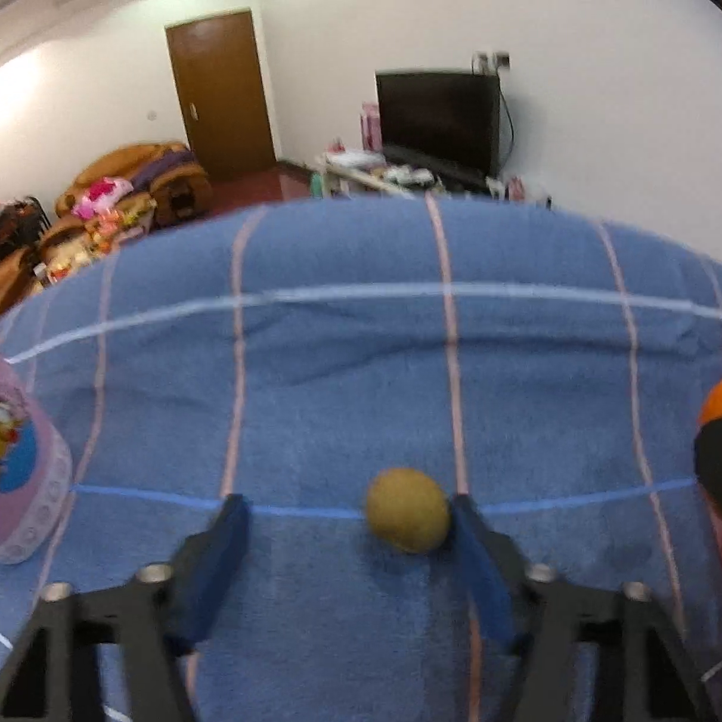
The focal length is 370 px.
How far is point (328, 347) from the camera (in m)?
0.15
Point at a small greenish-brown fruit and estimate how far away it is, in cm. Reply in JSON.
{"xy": [408, 517], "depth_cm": 10.2}
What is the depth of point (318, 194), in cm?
212.0
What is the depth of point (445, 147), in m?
1.21
